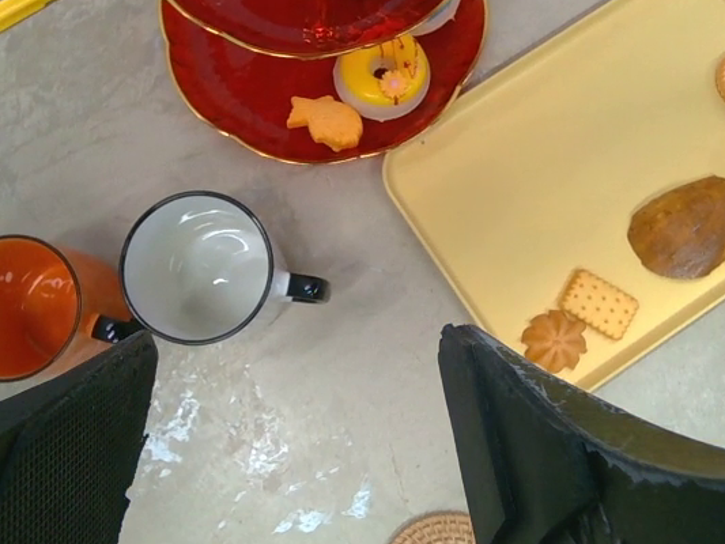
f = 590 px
- If someone slid the red stand at (229,83) over to the white mug at (197,267), would it travel up or down in the frame? Answer in JSON.
- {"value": "down"}
- Seen in this image, does the gripper lie left or right of the red stand at (229,83)? Answer in JSON.
- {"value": "right"}
- In this photo, is the gripper on the left or the right side of the doughnut at (381,76)? Answer in JSON.
- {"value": "left"}
- With a reach of 13 centimeters from the fingertips, would the gripper be unable to touch the yellow tray at (516,178) without moving the arm? Answer in JSON.
- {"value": true}
- Does the white mug at (197,267) sit left of your fingertips? Answer in JSON.
- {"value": true}
